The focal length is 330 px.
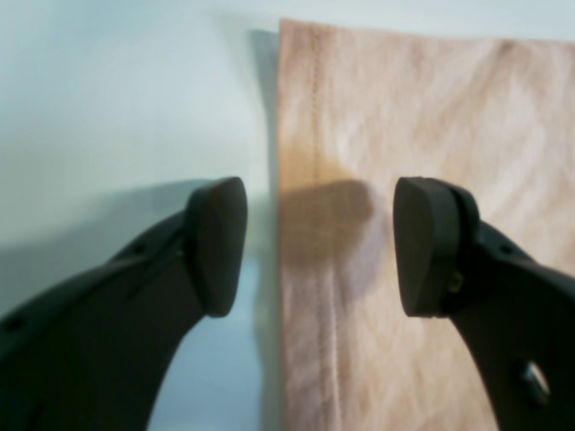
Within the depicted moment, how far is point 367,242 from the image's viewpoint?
12.5cm

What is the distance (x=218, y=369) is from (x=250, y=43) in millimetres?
125

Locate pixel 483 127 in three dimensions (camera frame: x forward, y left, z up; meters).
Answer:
(0.129, -0.083, 0.038)

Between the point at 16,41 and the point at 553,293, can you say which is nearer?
the point at 553,293

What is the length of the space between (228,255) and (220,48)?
8.5 cm

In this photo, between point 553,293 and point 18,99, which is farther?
point 18,99

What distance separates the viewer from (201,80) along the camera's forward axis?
13.1cm

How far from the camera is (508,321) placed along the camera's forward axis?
0.212 feet

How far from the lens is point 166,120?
0.130 metres

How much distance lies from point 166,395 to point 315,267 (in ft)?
0.229

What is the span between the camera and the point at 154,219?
4.99 inches

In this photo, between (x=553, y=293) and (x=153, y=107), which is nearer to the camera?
(x=553, y=293)

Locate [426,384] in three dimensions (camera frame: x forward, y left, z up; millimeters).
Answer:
(121, -55, -66)

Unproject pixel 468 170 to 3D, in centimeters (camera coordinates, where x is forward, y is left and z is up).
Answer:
(12.7, -7.5, 1.9)

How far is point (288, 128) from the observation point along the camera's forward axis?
128mm

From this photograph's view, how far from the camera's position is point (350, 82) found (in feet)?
0.425

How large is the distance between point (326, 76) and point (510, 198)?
9.2 centimetres

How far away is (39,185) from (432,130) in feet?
0.494

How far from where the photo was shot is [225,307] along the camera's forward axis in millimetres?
98

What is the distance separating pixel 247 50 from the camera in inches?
5.21

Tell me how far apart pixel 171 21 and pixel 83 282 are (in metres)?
0.111
